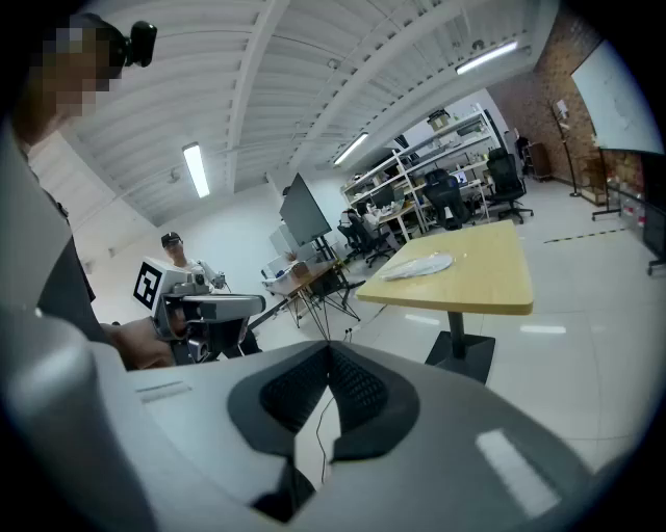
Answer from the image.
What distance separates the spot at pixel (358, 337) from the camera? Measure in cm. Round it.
144 cm
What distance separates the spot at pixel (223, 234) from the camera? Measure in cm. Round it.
261 cm
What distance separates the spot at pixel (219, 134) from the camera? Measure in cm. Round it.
143 cm
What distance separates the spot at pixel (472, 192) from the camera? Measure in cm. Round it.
206 cm
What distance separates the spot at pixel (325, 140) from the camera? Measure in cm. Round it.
276 cm
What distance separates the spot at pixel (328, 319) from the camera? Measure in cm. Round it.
200 cm
